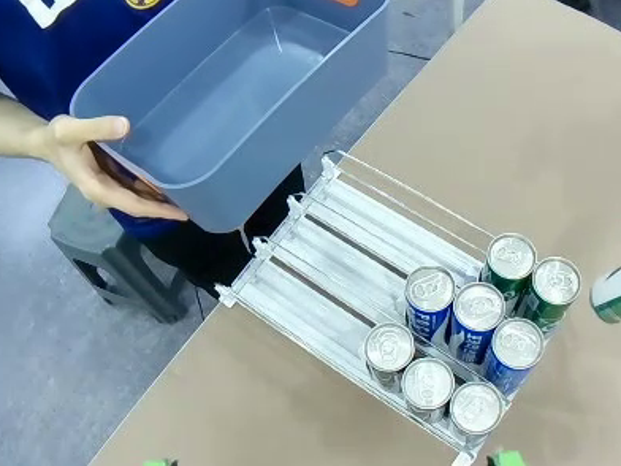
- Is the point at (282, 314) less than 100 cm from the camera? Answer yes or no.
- yes
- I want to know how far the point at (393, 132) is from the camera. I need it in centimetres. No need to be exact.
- 82 cm
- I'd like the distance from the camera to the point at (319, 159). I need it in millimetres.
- 1923 mm
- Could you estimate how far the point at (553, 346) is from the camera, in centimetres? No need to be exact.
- 64 cm
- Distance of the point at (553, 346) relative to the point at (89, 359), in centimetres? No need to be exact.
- 150 cm
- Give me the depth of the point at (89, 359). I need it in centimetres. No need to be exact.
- 172 cm
